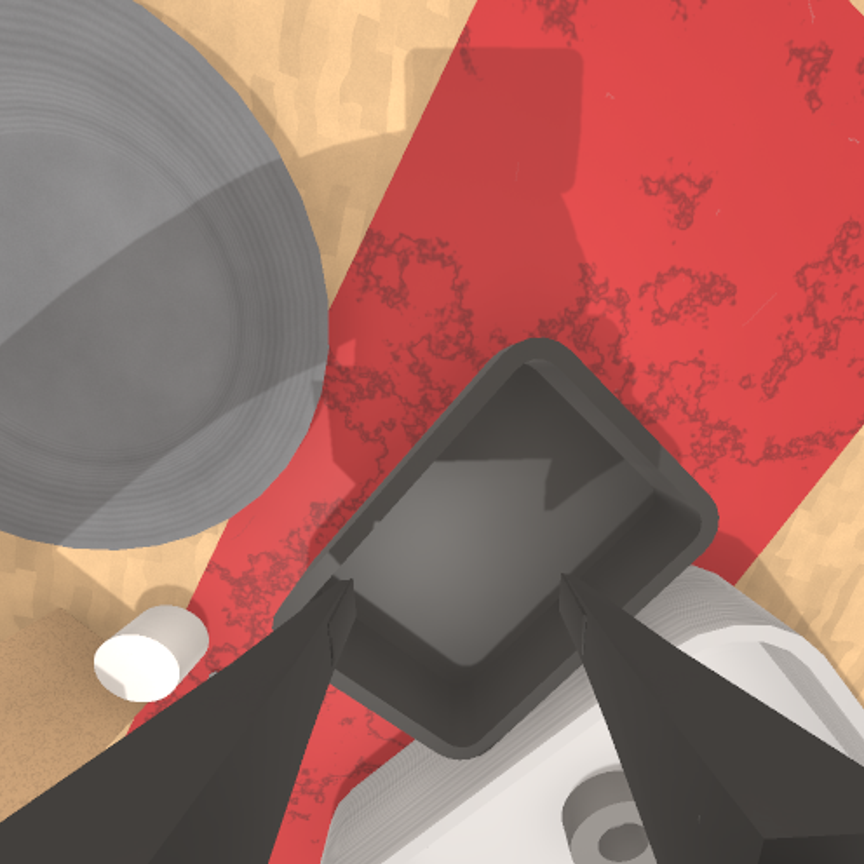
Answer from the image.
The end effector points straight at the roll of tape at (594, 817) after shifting 0.079 metres right and 0.170 metres down.
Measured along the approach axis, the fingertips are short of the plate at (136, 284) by 0.051 metres.
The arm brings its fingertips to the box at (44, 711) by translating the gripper 0.178 metres left, 0.059 metres down and 0.013 metres forward.
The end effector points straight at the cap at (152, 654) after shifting 0.142 metres left and 0.045 metres down.
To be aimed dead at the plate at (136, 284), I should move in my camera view up.
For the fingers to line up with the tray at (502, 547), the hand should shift 0.023 metres right.
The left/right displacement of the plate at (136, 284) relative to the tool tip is 0.130 metres left.
